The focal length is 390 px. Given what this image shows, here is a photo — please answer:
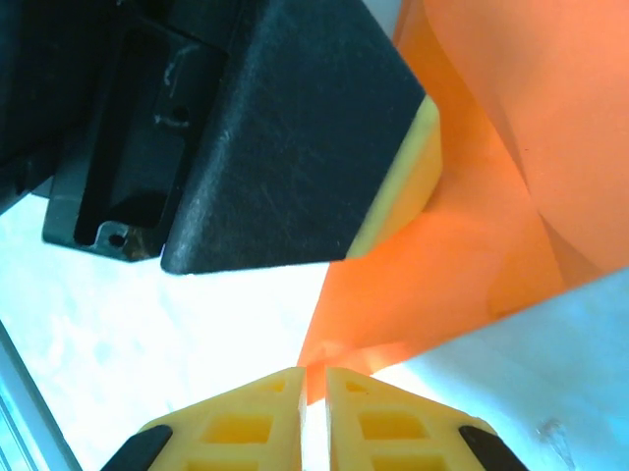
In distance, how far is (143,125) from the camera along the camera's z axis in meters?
0.065

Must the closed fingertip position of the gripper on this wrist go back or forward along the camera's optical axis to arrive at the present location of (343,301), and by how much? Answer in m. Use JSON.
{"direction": "forward", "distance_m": 0.033}

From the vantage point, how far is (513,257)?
10.1cm

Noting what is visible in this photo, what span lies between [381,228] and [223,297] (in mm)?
87

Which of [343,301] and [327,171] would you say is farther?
[343,301]

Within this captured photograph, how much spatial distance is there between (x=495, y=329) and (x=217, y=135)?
0.087 metres

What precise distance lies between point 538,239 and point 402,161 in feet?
0.157

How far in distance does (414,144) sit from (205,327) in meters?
0.116

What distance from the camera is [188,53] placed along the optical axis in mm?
60

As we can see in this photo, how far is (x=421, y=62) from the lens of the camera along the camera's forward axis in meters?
0.110

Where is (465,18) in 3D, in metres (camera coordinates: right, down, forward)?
(0.041, -0.060, 0.104)

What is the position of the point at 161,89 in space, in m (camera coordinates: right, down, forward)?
(-0.025, -0.024, 0.062)

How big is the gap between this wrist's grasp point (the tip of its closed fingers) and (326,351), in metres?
0.037

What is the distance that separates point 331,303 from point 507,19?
95 mm

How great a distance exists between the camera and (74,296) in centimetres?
20.2

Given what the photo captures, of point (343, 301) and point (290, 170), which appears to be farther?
point (343, 301)

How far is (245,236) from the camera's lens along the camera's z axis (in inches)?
2.73

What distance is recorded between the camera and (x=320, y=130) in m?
0.065

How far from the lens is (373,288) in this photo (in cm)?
12.1

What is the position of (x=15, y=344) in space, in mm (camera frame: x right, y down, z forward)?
(-185, 65, 236)

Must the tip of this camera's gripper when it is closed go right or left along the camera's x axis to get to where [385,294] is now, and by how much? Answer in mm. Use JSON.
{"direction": "right", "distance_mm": 21}

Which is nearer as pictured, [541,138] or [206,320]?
[541,138]

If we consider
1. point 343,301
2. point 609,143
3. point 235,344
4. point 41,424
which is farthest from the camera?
point 41,424

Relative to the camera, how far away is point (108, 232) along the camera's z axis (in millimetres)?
69

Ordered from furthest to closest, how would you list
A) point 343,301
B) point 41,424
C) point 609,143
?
point 41,424 > point 343,301 > point 609,143

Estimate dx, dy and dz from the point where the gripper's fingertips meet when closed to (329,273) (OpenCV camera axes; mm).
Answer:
(4, -24, 35)
